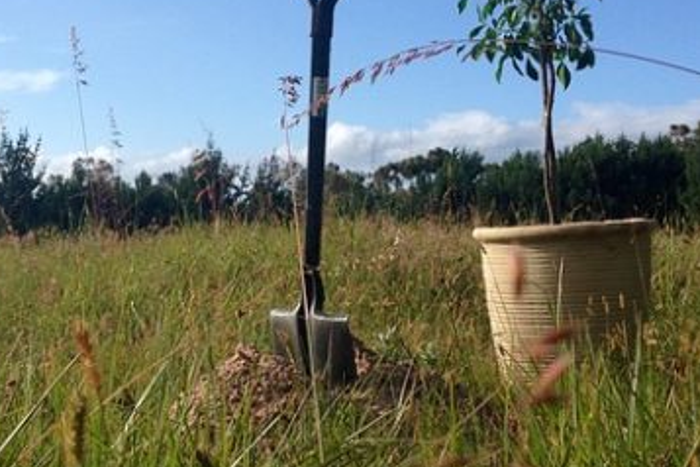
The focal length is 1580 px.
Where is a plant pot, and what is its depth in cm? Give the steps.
Pixel: (565, 285)
Opposite edges: (489, 309), (651, 259)
Size in pixels = √((651 - 489)² + (309 - 259)²) = 170 px
Real size ≈ 41.2 cm
Depth = focal length · real size / size in pixels = 1580 · 41.2 / 170 = 382.9 cm
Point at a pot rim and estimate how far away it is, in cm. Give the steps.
Pixel: (563, 230)
Opposite edges: (471, 234), (655, 224)
Size in pixels = √((655 - 471)² + (234 - 224)²) = 184 px
Real size ≈ 44.5 cm
Depth = focal length · real size / size in pixels = 1580 · 44.5 / 184 = 382.1 cm
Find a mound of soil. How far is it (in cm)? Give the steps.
Pixel: (289, 387)
Opposite edges: (175, 407), (430, 377)
Size in pixels = √((430 - 175)² + (407 - 377)²) = 257 px
Real size ≈ 48.9 cm
Depth = focal length · real size / size in pixels = 1580 · 48.9 / 257 = 300.6 cm
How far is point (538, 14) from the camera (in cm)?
444.7
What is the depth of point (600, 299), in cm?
374.5
